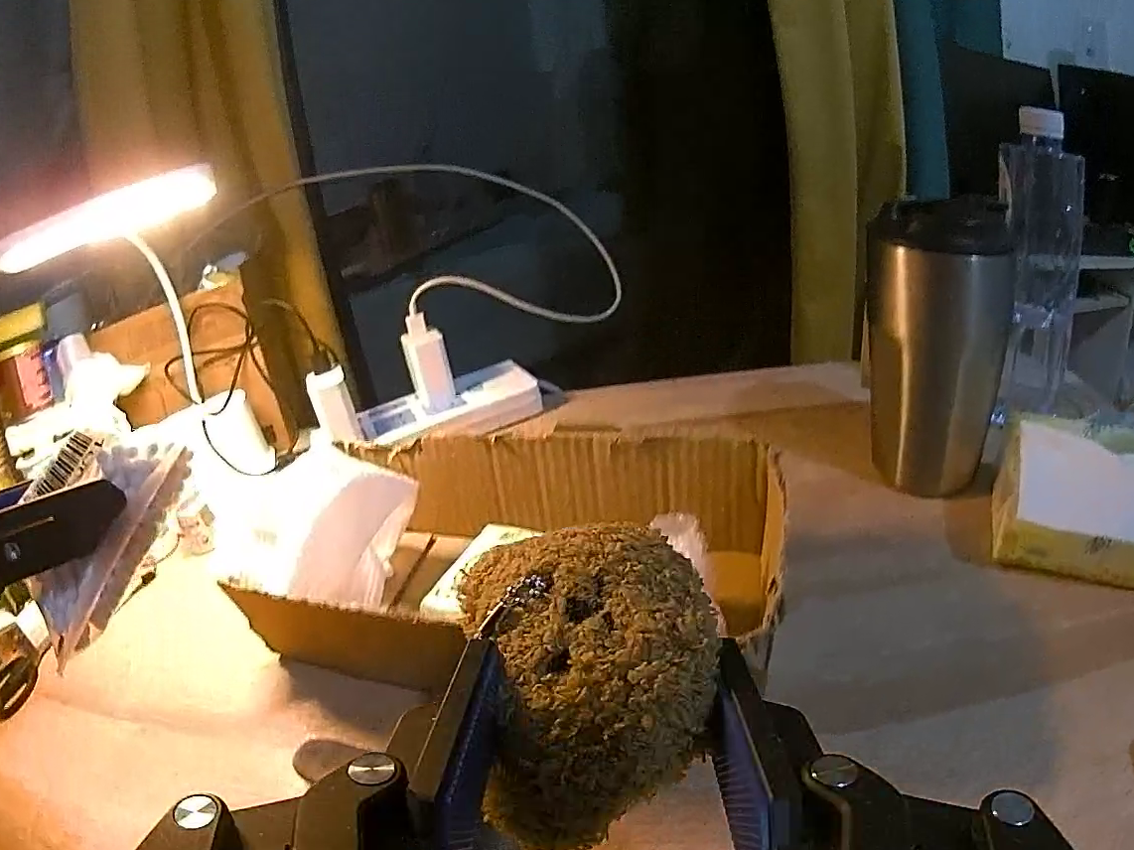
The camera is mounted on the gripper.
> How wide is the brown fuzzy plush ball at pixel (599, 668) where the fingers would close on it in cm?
approx. 3.9 centimetres
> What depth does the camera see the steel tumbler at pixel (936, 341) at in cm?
approx. 27.6 centimetres
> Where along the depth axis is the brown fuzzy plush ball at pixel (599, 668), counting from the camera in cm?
approx. 10.4 centimetres
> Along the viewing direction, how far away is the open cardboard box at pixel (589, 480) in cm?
approx. 31.8 centimetres
